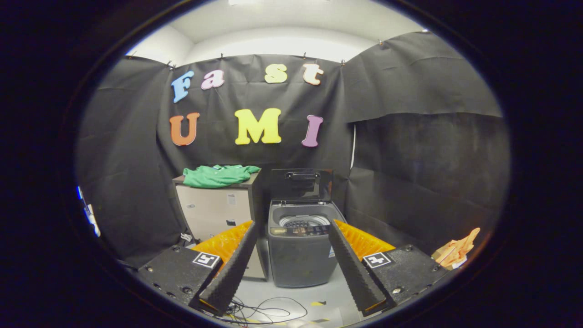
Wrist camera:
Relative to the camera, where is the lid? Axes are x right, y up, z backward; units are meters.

[0.016, -0.126, -0.835]

